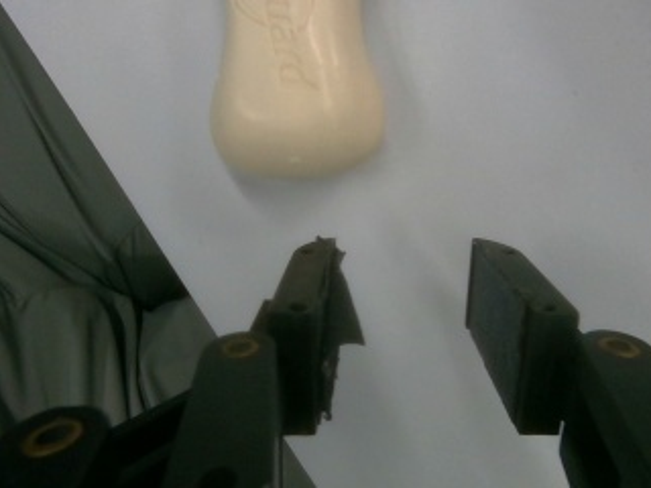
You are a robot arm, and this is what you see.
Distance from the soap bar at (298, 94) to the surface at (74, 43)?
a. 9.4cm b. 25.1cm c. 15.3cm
a.
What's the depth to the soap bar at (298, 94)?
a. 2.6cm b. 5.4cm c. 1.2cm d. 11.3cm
d.
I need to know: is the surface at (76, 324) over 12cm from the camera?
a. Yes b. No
a.
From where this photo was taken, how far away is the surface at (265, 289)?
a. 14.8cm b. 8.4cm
a.
